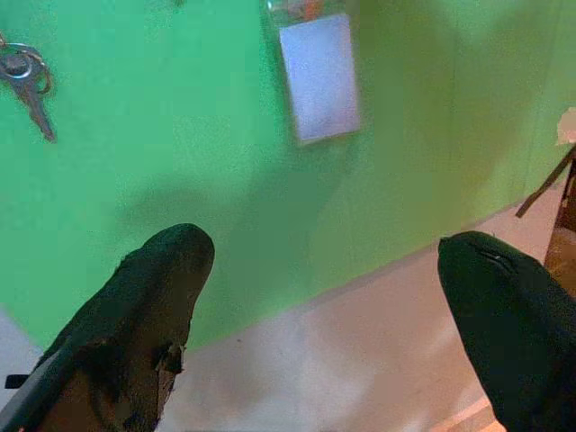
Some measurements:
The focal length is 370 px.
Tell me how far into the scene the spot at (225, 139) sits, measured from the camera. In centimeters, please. 24.7
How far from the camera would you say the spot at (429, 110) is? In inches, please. 11.9
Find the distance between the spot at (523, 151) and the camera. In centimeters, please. 38.3
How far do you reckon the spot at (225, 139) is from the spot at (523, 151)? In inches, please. 12.5
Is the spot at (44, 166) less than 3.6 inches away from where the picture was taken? No.
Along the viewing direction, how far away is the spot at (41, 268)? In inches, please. 9.5
